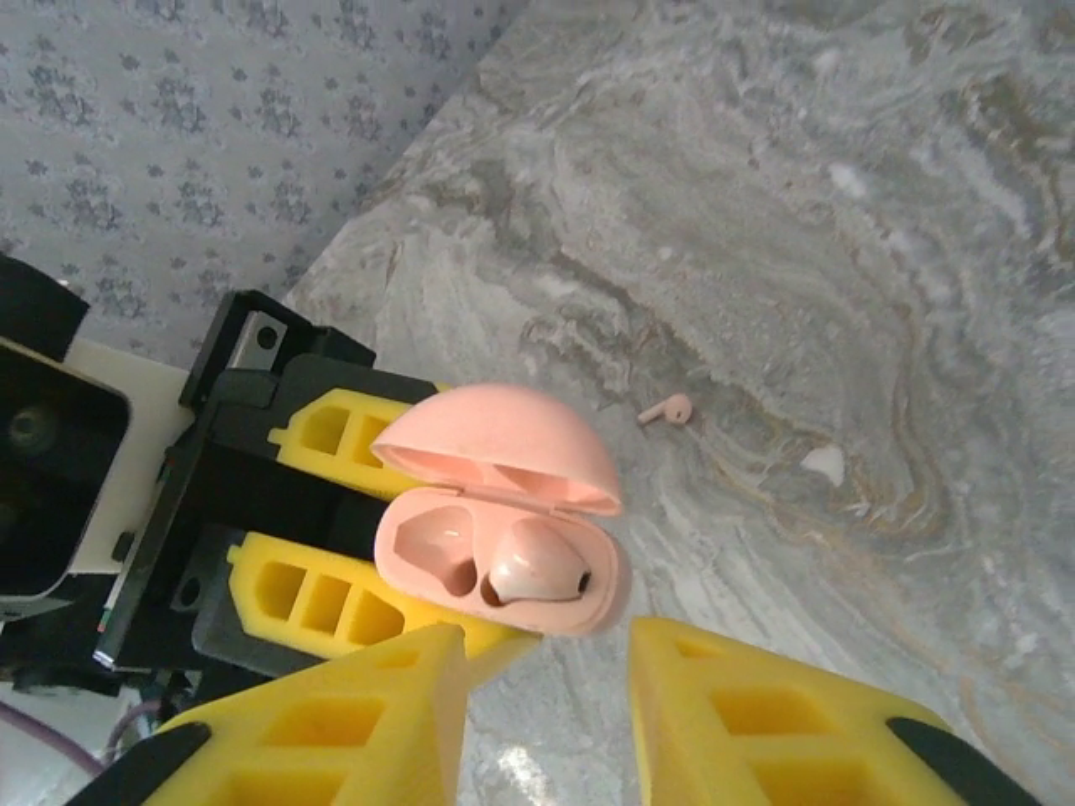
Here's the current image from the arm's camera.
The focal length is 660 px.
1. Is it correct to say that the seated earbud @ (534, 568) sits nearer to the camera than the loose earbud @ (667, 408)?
yes
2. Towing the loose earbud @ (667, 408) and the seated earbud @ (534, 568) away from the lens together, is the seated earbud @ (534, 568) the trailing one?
yes
